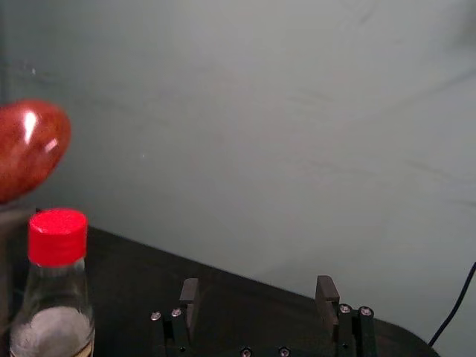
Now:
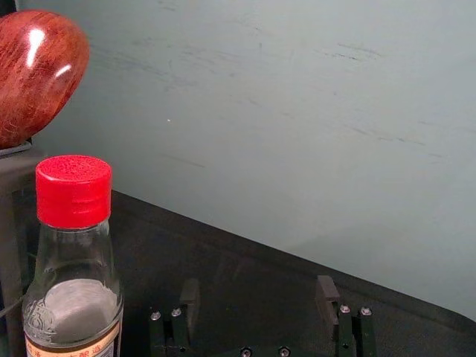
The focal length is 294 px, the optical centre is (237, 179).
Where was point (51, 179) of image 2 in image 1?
[41, 231]
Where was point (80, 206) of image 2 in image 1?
[62, 250]
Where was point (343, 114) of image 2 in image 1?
[301, 149]
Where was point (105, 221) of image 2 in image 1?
[81, 259]
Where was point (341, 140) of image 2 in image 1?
[300, 172]
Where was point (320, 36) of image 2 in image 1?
[278, 83]
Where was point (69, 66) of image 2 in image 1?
[56, 143]
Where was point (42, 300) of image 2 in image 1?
[28, 324]
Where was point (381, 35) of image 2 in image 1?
[329, 83]
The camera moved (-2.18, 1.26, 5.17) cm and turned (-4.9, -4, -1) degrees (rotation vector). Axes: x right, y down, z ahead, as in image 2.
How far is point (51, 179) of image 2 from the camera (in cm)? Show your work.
Same point in image 1: (41, 231)
Lens distortion: small
Without the rotation = (41, 231) rotated by (4.9, 4, 1) degrees = (71, 201)
Disparity in y = 201 − 179 = 22 px
Pixels from centre = 201 − 179 = 22 px
Depth = (focal length × move down − pixels from centre × move ahead) ÷ disparity = (294 × 1.26 − 22 × 5.17) ÷ 22 = (370.44 − 113.74) ÷ 22 = 256.7 ÷ 22 = 11.7 cm
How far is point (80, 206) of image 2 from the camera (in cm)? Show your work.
Same point in image 1: (62, 250)
Lens distortion: small
Without the rotation = (62, 250) rotated by (4.9, 4, 1) degrees = (90, 219)
Disparity in y = 219 − 206 = 13 px
Pixels from centre = 219 − 179 = 40 px
Depth = (focal length × move down − pixels from centre × move ahead) ÷ disparity = (294 × 1.26 − 40 × 5.17) ÷ 13 = (370.44 − 206.8) ÷ 13 = 163.64 ÷ 13 = 12.6 cm
